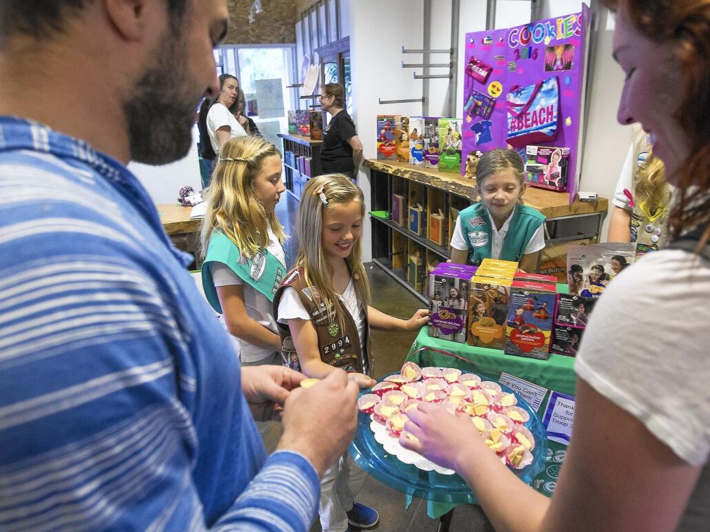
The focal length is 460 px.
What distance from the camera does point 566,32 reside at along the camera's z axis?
9.22ft

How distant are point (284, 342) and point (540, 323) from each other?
959 millimetres

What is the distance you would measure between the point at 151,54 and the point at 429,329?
147 centimetres

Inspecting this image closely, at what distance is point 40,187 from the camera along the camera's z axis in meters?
0.42

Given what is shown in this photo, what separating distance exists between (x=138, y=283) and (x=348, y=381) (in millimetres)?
562

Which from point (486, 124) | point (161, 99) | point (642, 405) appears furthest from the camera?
point (486, 124)

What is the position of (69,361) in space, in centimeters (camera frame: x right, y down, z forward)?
(-25, 8, 40)

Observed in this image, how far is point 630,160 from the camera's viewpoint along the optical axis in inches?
88.0

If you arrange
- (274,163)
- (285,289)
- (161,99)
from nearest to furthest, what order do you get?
(161,99) → (285,289) → (274,163)

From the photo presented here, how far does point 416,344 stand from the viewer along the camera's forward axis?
1.84 meters

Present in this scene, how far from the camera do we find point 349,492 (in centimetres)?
195

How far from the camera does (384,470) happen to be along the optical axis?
116 cm

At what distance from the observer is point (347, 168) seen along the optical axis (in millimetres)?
4990

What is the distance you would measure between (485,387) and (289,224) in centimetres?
564

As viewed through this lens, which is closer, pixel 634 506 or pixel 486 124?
pixel 634 506

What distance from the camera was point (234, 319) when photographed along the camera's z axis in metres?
1.82

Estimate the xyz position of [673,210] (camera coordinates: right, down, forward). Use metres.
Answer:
(0.37, -0.06, 0.54)

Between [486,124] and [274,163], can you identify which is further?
[486,124]

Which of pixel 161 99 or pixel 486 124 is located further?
pixel 486 124

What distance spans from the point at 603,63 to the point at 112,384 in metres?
3.44

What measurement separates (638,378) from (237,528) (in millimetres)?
497

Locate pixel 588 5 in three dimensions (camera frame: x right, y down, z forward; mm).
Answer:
(1521, -1699, 2995)

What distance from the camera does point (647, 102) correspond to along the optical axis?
527 mm
